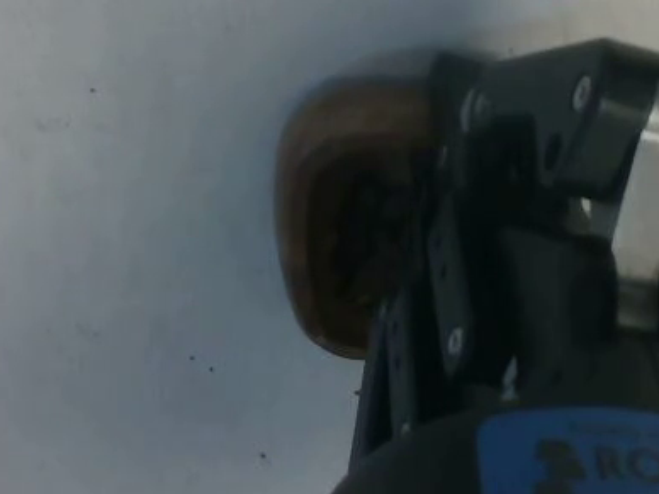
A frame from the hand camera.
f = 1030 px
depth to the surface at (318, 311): 30.1 cm
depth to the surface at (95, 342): 33.4 cm
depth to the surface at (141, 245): 30.4 cm
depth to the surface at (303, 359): 34.2 cm
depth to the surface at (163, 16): 25.0 cm
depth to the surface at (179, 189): 28.8 cm
